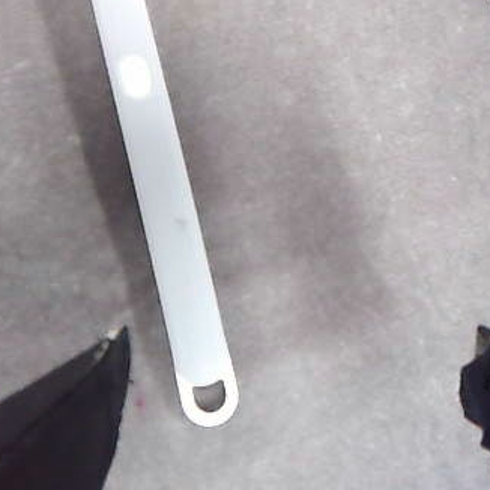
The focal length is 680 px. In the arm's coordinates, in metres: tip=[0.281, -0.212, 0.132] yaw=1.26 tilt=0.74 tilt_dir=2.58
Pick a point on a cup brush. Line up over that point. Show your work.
Cup brush: at (158, 190)
Where the gripper would land: (230, 422)
Offset right in the picture: about -0.029 m
Offset up in the picture: about 0.076 m
Picture right, in the arm's axes = (cos(yaw), sin(yaw)) = (cos(1.26), sin(1.26)) = (0.306, 0.952)
Picture up, in the arm's axes = (-sin(yaw), cos(yaw)) = (-0.952, 0.306)
Move = offset right * picture right + offset up * picture up = -0.029 * (0.306, 0.952) + 0.076 * (-0.952, 0.306) = (-0.081, -0.004) m
New position = tip + move = (0.281, -0.212) + (-0.081, -0.004) = (0.200, -0.216) m
Length of the move = sqrt((-0.081)^2 + (-0.004)^2) = 0.081 m
Lined up already (within 0.02 m)? 0.081 >= 0.02, so no
